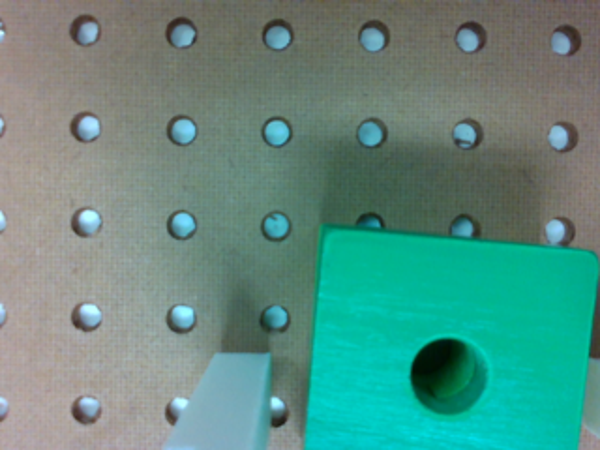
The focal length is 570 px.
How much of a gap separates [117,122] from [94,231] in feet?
0.097

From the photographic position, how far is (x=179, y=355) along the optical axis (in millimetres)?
155

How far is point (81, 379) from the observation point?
156 millimetres

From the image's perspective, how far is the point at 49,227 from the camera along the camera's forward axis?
154 millimetres

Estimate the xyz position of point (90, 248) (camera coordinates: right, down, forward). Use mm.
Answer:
(-56, 7, 154)

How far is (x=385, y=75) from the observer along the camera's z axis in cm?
15.2

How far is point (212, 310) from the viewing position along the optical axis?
0.508 ft

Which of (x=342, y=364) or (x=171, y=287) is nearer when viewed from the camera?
(x=342, y=364)

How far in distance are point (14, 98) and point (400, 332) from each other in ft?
0.379

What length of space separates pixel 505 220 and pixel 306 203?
53mm

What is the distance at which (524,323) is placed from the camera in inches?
4.88

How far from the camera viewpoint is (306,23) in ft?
0.498

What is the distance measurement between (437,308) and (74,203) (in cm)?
9.7

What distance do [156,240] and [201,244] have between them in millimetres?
12

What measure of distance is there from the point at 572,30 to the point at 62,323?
15.6 centimetres

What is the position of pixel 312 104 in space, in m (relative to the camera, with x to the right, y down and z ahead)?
(0.003, -0.032, 0.153)

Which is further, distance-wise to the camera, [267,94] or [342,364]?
[267,94]

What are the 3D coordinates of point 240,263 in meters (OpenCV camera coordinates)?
(-0.016, 0.011, 0.154)

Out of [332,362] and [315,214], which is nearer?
[332,362]

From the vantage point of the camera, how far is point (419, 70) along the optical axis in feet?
0.500

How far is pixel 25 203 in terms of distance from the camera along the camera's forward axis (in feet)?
0.504
